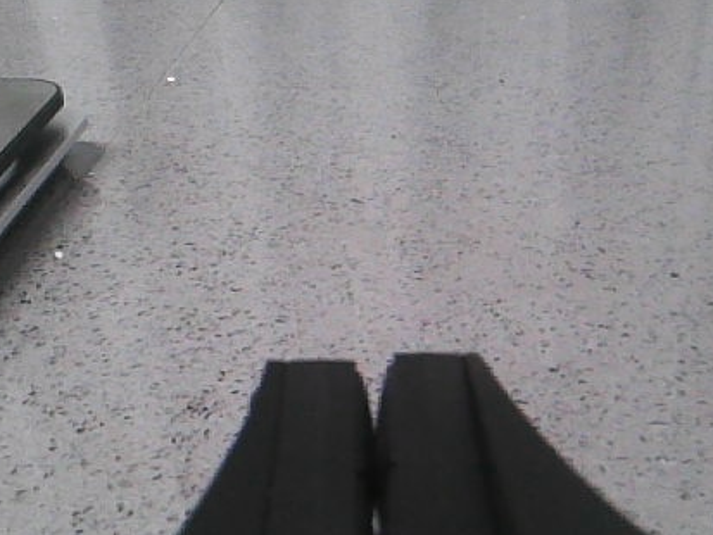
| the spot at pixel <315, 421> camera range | 93 mm |
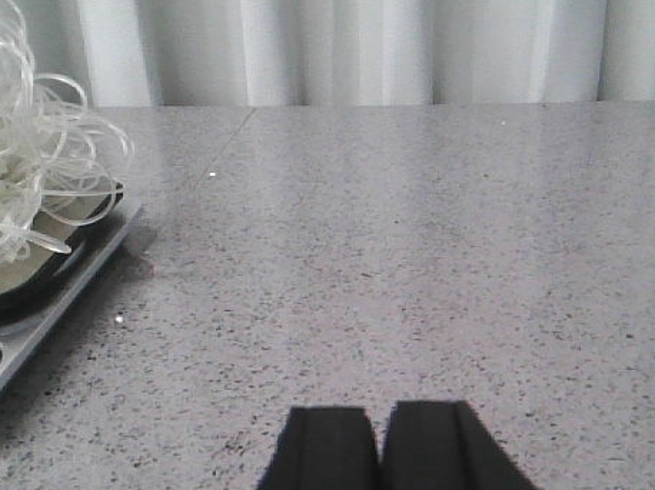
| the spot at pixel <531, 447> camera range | 233 mm |
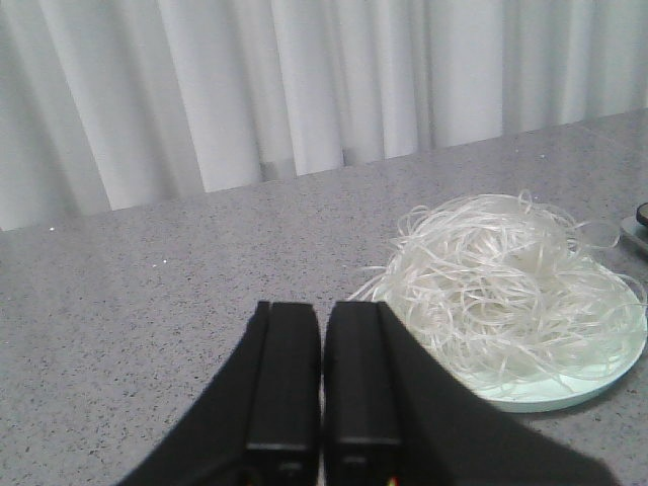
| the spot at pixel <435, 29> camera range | 673 mm |
